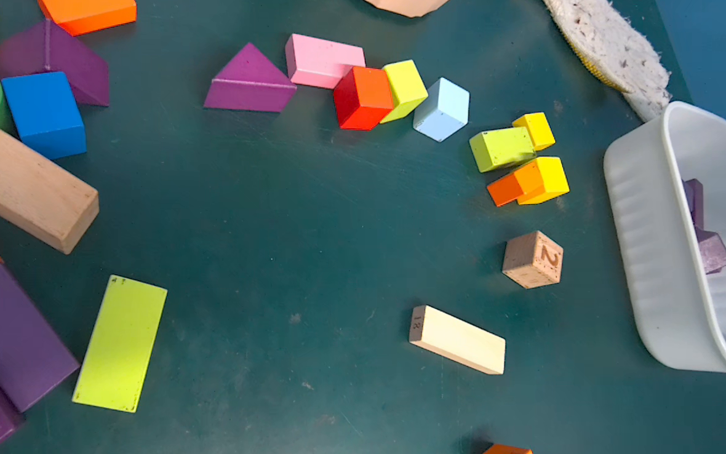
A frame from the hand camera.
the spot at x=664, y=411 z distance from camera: 17 inches.
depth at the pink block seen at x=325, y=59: 12 inches.
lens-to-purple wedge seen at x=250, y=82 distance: 10 inches.
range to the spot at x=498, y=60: 17 inches.
